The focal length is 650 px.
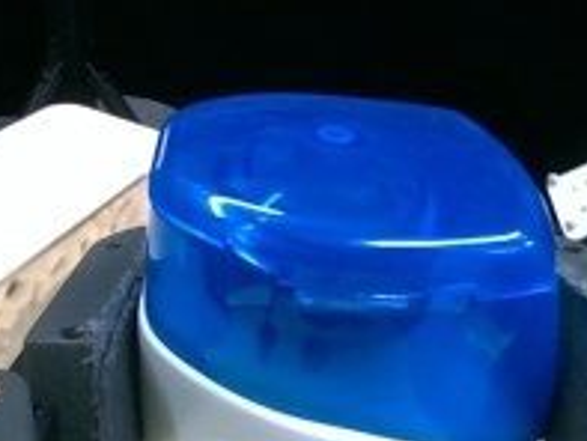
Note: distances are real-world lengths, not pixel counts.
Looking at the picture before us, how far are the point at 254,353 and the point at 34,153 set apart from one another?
0.497 metres

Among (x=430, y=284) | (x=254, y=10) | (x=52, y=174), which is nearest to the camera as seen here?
(x=430, y=284)

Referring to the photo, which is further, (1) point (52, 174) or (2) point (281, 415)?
(1) point (52, 174)

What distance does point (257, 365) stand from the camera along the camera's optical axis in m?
0.071

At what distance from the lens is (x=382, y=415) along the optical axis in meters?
0.072

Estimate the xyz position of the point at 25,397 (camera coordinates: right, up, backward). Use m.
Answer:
(-0.027, -0.018, -0.064)

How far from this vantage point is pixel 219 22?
49.71 inches

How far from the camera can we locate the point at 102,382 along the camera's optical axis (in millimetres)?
71

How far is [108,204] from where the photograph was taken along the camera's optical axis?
13.94 inches

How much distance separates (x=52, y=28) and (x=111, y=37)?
131mm

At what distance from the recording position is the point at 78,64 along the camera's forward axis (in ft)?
4.826

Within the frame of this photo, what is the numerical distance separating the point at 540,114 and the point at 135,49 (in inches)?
35.94

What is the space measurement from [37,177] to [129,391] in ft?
1.484

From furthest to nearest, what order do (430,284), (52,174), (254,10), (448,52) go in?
(254,10), (448,52), (52,174), (430,284)

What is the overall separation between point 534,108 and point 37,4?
3.604ft

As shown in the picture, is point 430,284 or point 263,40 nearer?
point 430,284

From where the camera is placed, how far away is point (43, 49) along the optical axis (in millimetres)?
1499

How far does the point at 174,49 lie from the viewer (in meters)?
1.374

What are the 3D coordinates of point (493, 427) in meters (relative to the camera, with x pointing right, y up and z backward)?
(0.024, -0.025, -0.077)

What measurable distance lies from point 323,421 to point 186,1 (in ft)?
4.359

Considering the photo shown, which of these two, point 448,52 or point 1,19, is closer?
point 448,52

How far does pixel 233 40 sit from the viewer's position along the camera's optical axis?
4.126ft

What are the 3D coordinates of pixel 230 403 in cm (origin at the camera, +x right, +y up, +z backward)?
(-0.7, -2.1, -7.2)
